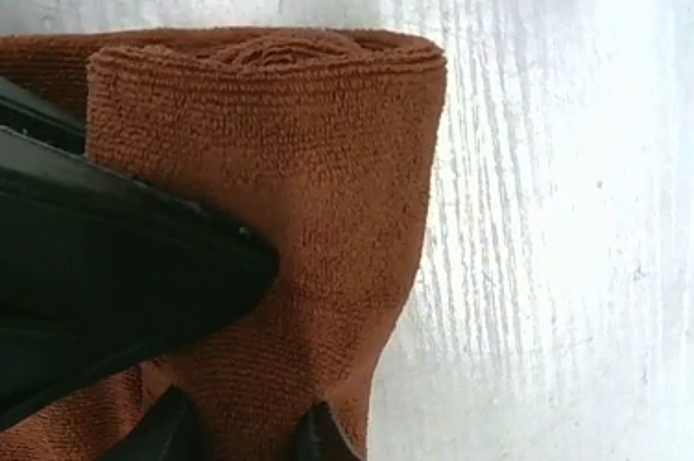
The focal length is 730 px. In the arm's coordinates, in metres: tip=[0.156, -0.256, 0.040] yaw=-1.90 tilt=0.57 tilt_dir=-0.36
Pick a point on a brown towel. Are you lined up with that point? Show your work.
Brown towel: at (303, 130)
Where the gripper would land: (248, 405)
Offset right in the image ≈ 0.009 m
Offset up in the image ≈ 0.056 m
Image right, in the arm's axes = (cos(yaw), sin(yaw)) = (cos(-1.90), sin(-1.90)) = (-0.323, -0.946)
Image up, in the arm's axes = (-sin(yaw), cos(yaw)) = (0.946, -0.323)
Move = offset right × image right + offset up × image up = 0.009 × (-0.323, -0.946) + 0.056 × (0.946, -0.323) = (0.050, -0.027) m
Goal = tip + move = (0.156, -0.256) + (0.050, -0.027) = (0.206, -0.283) m
Distance to move = √(0.050² + (-0.027)²) = 0.057 m
Lined up (within 0.02 m)? 0.057 ≥ 0.02, so no
